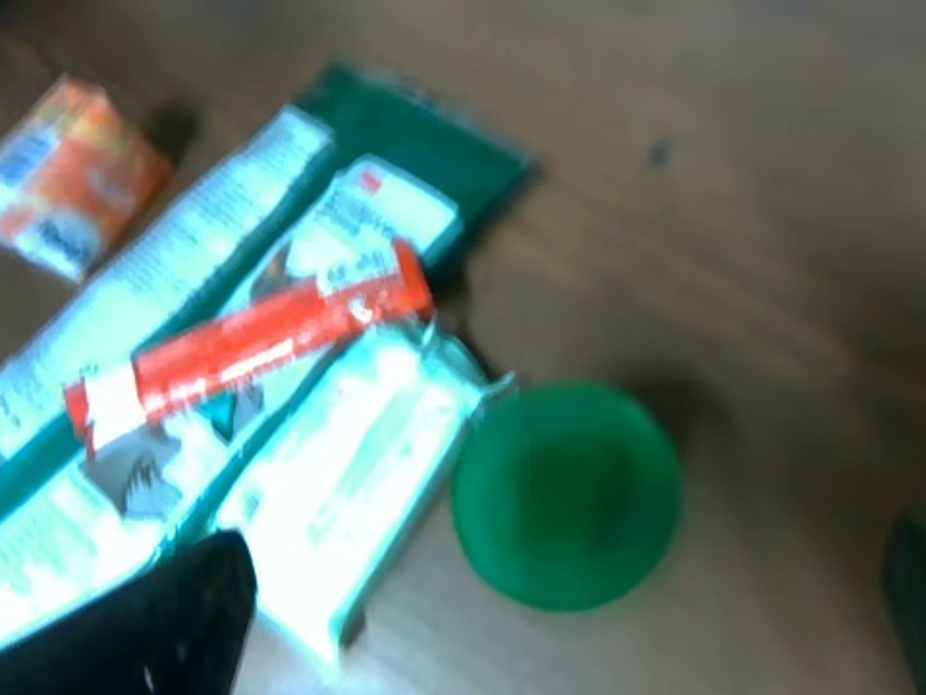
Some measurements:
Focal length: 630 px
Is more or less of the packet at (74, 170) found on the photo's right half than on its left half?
less
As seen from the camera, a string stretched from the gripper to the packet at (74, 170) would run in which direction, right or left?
left
